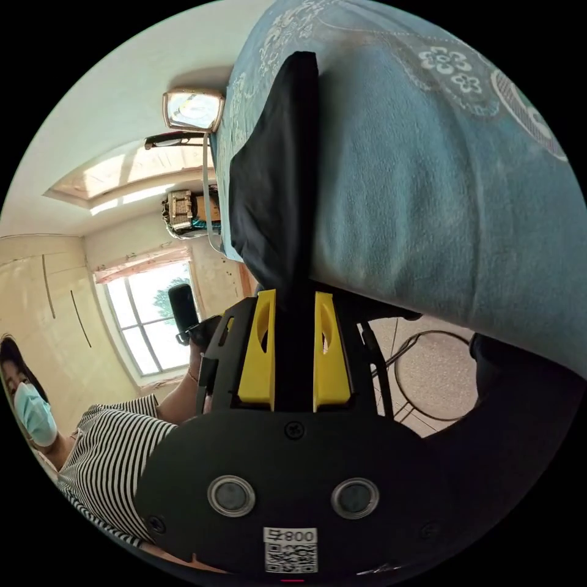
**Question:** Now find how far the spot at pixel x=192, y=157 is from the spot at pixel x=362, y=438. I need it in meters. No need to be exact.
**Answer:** Looks like 2.6 metres.

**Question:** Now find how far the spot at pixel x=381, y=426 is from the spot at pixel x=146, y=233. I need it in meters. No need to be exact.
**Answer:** Looks like 4.1 metres.

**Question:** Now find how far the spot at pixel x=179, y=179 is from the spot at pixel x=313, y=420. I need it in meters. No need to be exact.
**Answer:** Looks like 2.9 metres.

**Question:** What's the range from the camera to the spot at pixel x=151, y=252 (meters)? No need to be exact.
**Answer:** Maybe 2.7 metres.

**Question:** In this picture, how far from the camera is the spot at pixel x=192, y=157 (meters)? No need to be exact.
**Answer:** Approximately 1.5 metres.

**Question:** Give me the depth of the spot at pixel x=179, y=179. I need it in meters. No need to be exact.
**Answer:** Roughly 1.8 metres from the viewpoint.

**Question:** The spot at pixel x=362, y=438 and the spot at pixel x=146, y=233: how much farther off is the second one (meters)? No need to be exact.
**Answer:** 2.5 metres farther.

